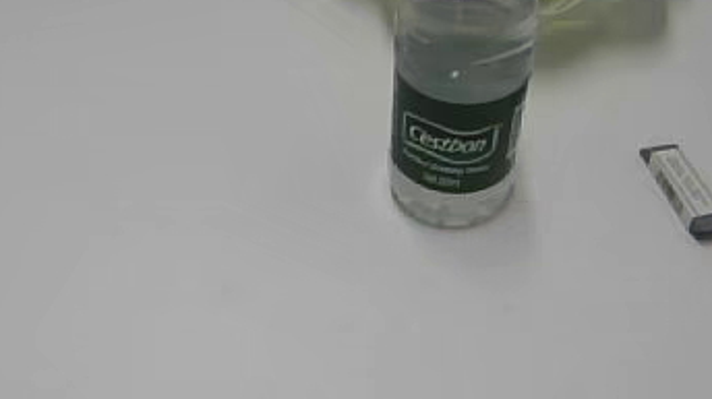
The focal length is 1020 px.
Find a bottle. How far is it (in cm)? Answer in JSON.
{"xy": [466, 19], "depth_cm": 39.8}
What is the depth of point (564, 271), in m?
0.461
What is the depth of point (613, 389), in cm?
41.8
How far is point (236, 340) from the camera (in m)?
0.432
